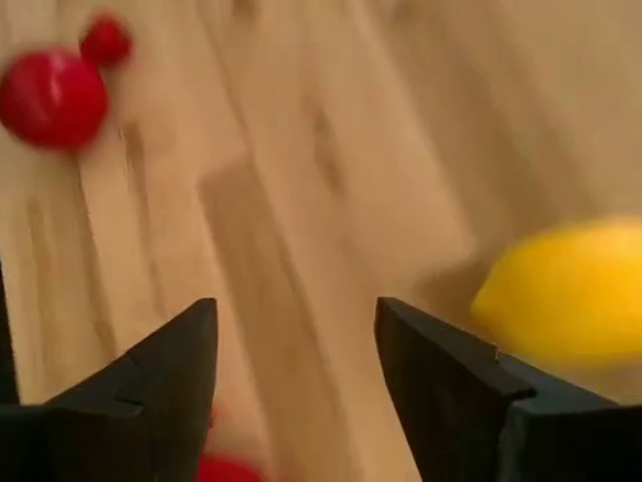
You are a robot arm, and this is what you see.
**Assuming the lemon located at x=578, y=305 and the small red berry located at x=104, y=46 were identical in real size, which would cover fewer pixels, the lemon located at x=578, y=305 or the small red berry located at x=104, y=46?**
the small red berry

**If the small red berry located at x=104, y=46 switched sides relative to the gripper, would it end up on the camera's right?**
yes

**To widen the gap between the lemon located at x=578, y=305 and the small red berry located at x=104, y=46, which way in the picture should the lemon located at x=578, y=305 be slid, left or right?**
right

**To separate the lemon located at x=578, y=305 from the gripper, is it good advice to move the lemon located at x=578, y=305 toward the camera image's right?**
yes

**In a re-render with exponential distance fog, which would show stronger contrast, the small red berry located at x=104, y=46 or the lemon located at x=578, y=305?**
the lemon

**If the image were displayed upside down on a monitor, which of the lemon located at x=578, y=305 or the small red berry located at x=104, y=46 would a viewer see further up the screen?**
the lemon

